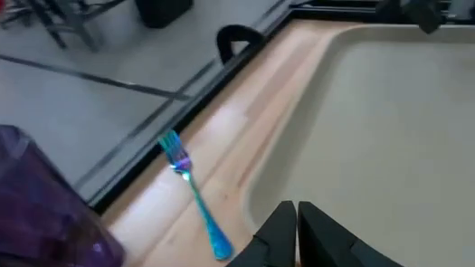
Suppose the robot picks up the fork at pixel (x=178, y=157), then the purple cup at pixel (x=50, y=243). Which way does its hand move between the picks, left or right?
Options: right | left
left
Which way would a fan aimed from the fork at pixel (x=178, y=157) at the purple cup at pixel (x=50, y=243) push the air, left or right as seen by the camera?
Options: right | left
left
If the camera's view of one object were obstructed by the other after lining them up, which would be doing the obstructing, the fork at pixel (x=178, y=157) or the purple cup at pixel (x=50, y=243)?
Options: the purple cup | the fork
the purple cup
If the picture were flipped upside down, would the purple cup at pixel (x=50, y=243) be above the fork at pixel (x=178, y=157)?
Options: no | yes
yes
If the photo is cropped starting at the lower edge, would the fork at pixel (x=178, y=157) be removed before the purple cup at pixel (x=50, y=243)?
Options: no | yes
no
